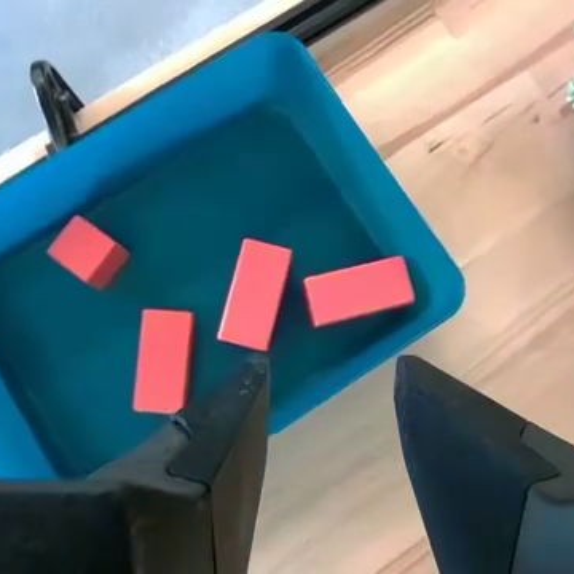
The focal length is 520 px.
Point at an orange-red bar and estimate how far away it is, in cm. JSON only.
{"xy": [356, 292], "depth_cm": 30.3}
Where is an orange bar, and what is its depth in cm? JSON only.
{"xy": [252, 297], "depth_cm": 29.8}
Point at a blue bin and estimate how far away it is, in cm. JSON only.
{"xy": [235, 160], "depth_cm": 34.1}
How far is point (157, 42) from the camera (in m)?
1.248
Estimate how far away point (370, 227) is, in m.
0.335
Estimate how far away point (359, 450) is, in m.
0.322
